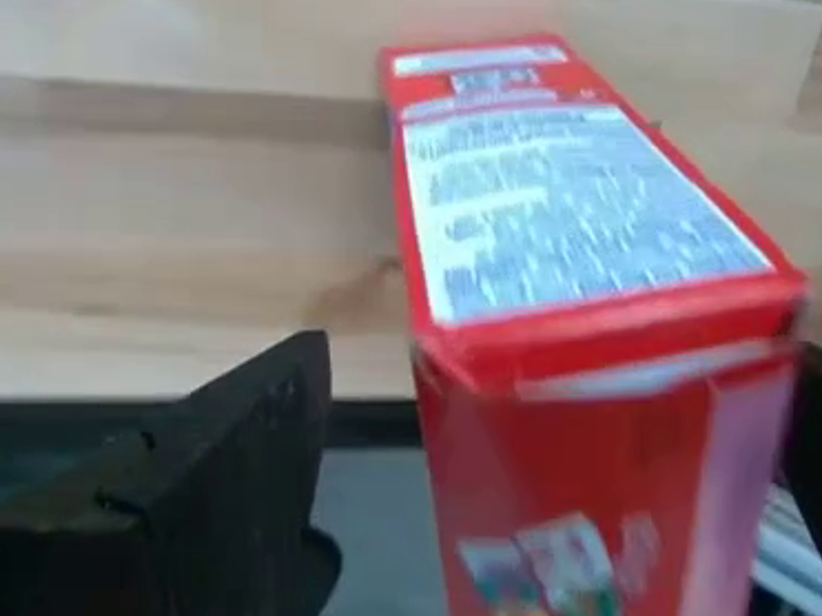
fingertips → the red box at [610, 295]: 33 mm.
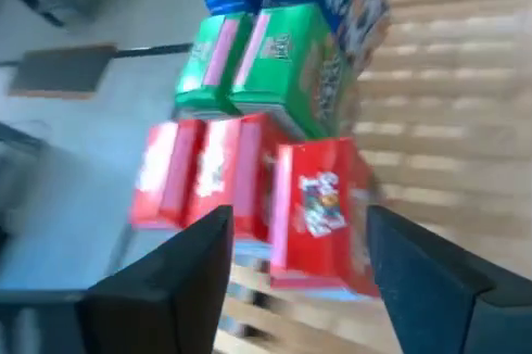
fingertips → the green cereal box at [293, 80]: 120 mm.
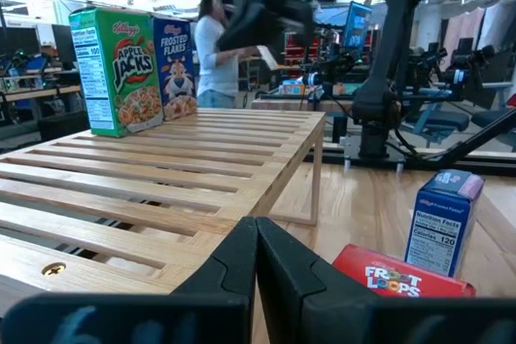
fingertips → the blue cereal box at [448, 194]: 252 mm.
